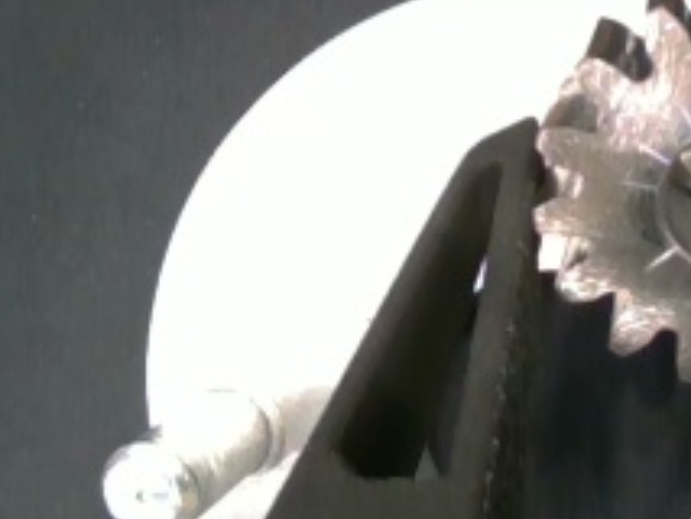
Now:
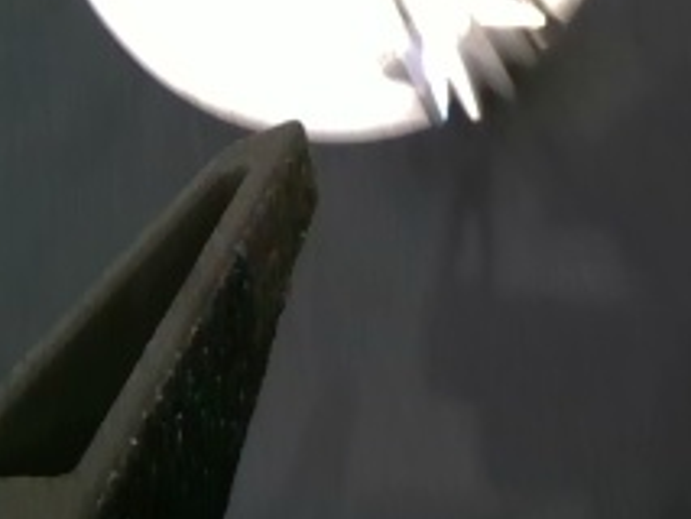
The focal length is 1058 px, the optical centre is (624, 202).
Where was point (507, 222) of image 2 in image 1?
out of view
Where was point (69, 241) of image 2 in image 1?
out of view
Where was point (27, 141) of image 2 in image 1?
out of view
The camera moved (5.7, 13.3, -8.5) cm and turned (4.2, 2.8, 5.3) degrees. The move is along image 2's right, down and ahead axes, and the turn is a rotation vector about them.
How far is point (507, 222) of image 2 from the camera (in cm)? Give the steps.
In image 1: out of view, so can't triangulate
Depth ≈ 25.6 cm
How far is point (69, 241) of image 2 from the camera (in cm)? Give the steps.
In image 1: out of view, so can't triangulate
Depth ≈ 26.5 cm
